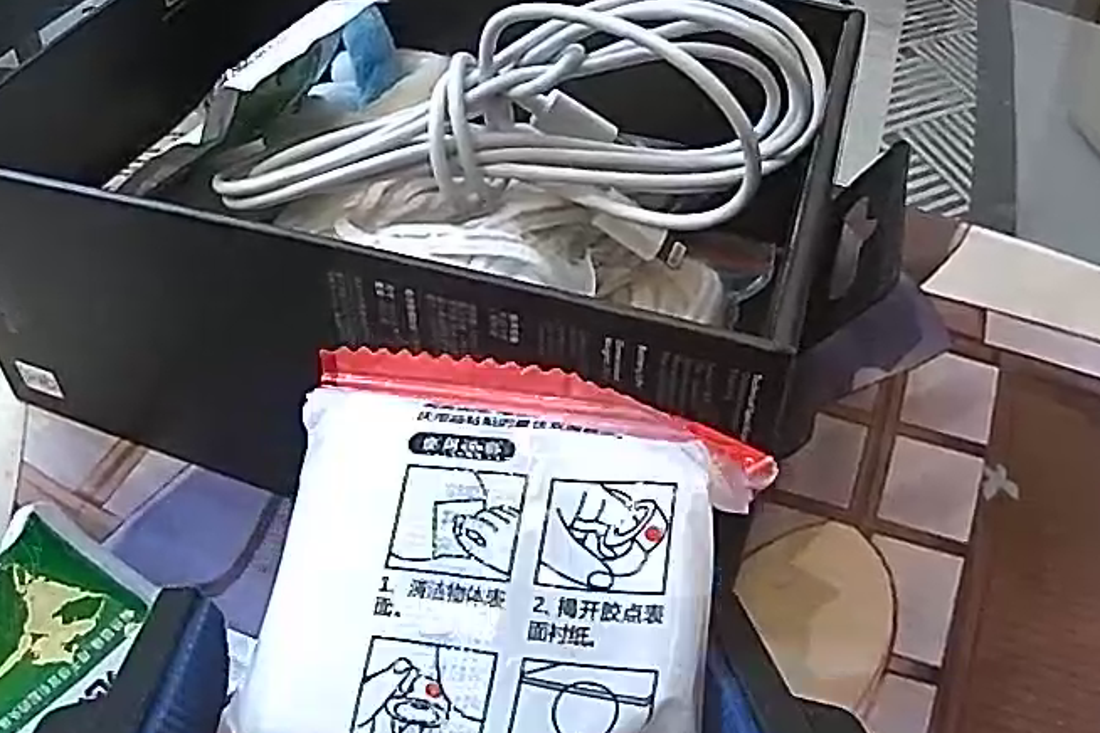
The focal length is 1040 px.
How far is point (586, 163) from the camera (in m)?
0.185
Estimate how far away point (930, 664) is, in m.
0.182
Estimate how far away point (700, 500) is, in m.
0.112
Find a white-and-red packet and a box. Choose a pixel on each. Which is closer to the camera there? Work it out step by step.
White-and-red packet: at (493, 654), depth: about 10.6 cm
Box: at (384, 276), depth: about 16.4 cm
Depths: 10.6 < 16.4
Answer: white-and-red packet
